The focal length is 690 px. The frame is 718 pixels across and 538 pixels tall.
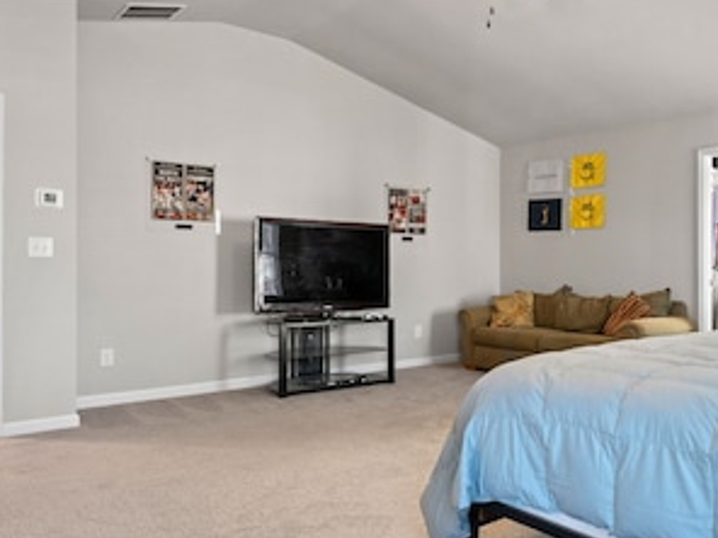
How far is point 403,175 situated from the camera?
22.3 feet

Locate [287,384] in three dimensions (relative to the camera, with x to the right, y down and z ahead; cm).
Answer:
(-51, 91, 570)

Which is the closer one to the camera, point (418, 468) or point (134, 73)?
point (418, 468)

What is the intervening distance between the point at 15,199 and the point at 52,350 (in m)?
0.95

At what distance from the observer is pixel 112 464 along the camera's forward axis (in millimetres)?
3931

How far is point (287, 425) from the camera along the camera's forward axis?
4.56 metres

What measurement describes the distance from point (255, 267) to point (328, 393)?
114cm

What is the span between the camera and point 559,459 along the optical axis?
6.16 ft

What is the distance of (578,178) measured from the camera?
21.0ft

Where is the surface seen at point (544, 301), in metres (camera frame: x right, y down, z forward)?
(1.81, 0.32, 6.44)

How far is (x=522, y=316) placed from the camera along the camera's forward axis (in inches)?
255

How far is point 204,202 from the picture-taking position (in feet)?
19.3

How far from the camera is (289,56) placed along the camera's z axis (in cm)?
621

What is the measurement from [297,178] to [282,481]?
335 centimetres

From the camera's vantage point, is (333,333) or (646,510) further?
(333,333)

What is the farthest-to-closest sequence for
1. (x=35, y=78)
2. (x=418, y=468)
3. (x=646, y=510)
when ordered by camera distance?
(x=35, y=78), (x=418, y=468), (x=646, y=510)

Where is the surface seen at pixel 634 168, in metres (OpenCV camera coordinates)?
(2.48, -0.91, 5.83)

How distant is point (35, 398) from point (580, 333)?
160 inches

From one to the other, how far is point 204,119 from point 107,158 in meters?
0.76

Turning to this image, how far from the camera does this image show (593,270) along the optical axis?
628cm

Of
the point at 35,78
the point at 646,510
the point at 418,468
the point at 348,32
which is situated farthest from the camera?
the point at 348,32

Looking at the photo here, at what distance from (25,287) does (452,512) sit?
11.6 feet

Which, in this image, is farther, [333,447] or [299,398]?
[299,398]
